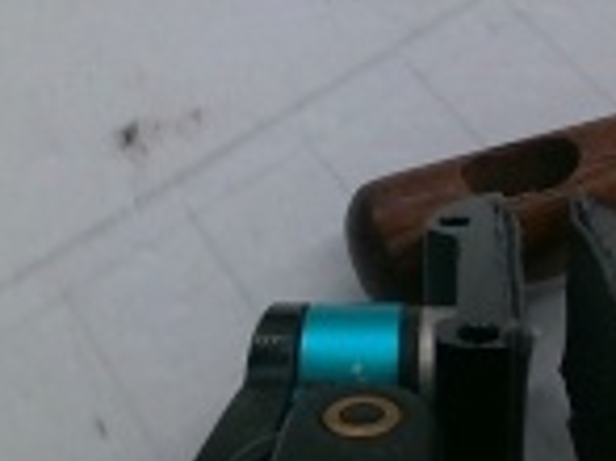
If I drew a straight line from the spot at pixel (546, 157) to the spot at pixel (475, 44), how long would it be, in centimeters? Round it. Spell it out.
Five centimetres.

If I drew a straight line from the spot at pixel (484, 245) to the spot at pixel (27, 182), how long would it be, in centimeters? Round it. Spell it out.
Eight centimetres.

If I drew a straight line from the spot at pixel (287, 450) to the spot at pixel (555, 102), how long would it be, in centimeters? Round it. Spell it out.
Nine centimetres.

Pick the nearer of the spot at pixel (484, 245) and the spot at pixel (287, 450).
The spot at pixel (287, 450).

